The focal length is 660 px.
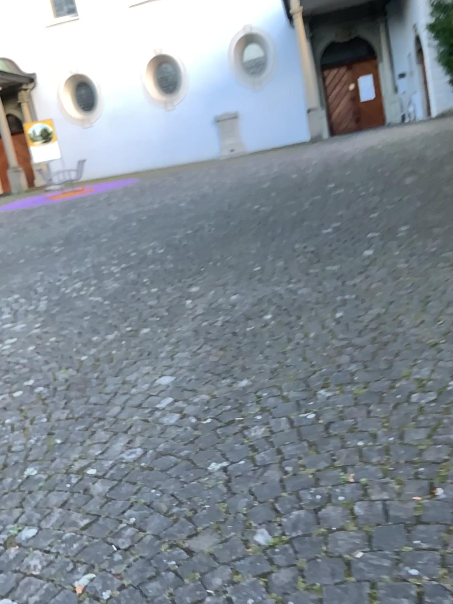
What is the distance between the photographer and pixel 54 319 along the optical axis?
4.91 meters

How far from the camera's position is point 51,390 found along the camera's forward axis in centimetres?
354

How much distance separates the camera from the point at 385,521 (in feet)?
6.26

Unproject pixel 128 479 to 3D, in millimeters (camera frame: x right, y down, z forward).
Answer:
(-365, 658, 2472)

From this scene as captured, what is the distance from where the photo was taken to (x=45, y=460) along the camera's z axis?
2766 mm

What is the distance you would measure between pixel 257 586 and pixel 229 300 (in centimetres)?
278

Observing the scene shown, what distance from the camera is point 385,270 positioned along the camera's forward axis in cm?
436

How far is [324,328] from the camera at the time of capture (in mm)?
3546

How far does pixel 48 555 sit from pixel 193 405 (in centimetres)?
100

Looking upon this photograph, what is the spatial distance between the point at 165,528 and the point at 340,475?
0.59 meters

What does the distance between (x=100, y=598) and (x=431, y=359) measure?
1693mm

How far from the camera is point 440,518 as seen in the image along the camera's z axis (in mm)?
1865

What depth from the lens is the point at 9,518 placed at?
2.39m

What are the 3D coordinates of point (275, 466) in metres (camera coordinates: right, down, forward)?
(0.17, 0.58, 2.32)

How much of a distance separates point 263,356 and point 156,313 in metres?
1.35

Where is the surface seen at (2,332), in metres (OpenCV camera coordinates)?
(-1.68, 0.22, 4.95)

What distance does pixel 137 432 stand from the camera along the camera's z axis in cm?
282
